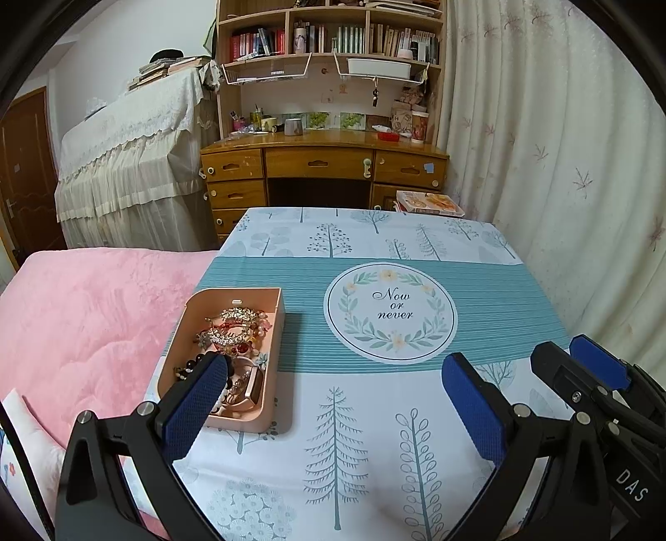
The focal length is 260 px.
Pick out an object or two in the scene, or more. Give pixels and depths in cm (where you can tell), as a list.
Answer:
- wooden desk (325, 167): 106.2 cm
- pink bed (83, 316)
- curtain (583, 167)
- pink open box (275, 333): 28.6 cm

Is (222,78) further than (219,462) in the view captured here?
Yes

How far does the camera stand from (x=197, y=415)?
76 mm

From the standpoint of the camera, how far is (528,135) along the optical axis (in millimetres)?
460

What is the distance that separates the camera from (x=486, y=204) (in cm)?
77.3

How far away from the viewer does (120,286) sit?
0.564 m

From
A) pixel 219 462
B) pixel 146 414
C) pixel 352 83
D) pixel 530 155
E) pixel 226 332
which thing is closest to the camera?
pixel 146 414

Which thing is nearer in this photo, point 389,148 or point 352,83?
point 389,148

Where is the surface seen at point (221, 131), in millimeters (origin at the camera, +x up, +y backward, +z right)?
(848, -1163, -618)

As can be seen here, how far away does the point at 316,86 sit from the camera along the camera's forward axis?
121.1 cm

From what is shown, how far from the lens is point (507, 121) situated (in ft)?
1.805

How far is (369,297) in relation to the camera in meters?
0.386

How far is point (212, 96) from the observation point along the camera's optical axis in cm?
102.4

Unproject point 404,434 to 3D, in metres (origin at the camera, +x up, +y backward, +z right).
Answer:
(-0.161, -0.229, 0.078)

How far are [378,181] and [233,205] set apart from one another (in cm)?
73.0

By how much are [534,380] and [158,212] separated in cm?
158.6

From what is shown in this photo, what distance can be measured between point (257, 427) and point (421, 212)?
866mm

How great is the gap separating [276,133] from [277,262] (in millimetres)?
1110
